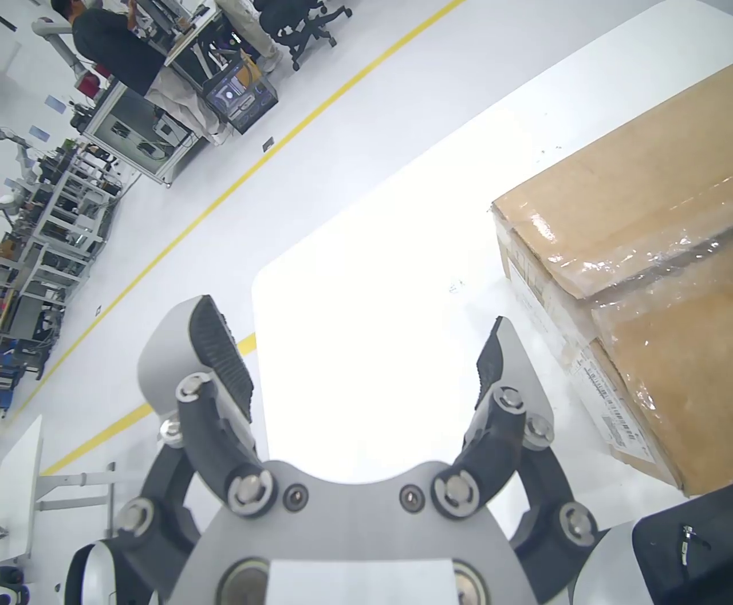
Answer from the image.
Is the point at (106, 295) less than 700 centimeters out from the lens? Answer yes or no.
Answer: Yes
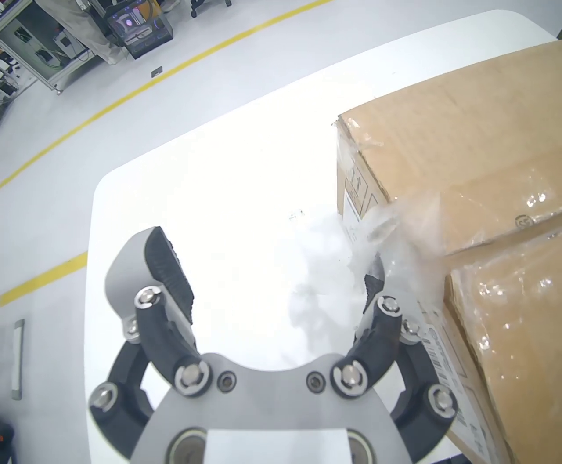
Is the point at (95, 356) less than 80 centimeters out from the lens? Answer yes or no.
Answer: Yes
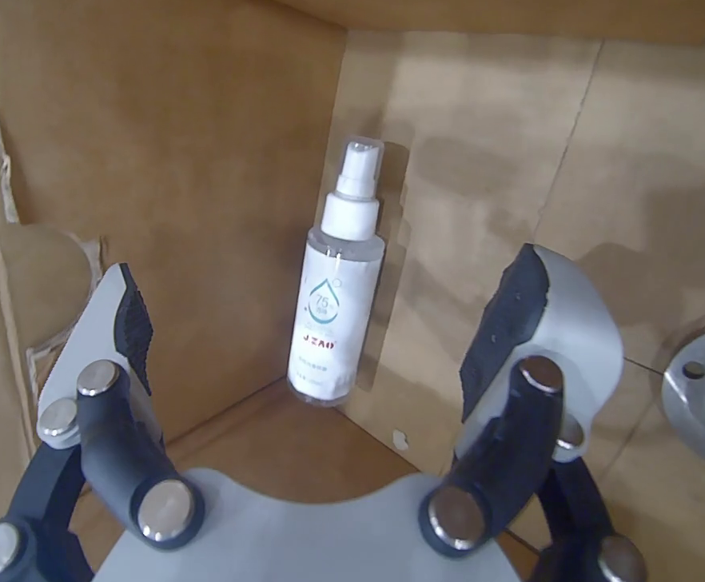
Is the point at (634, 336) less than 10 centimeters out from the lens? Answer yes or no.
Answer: No
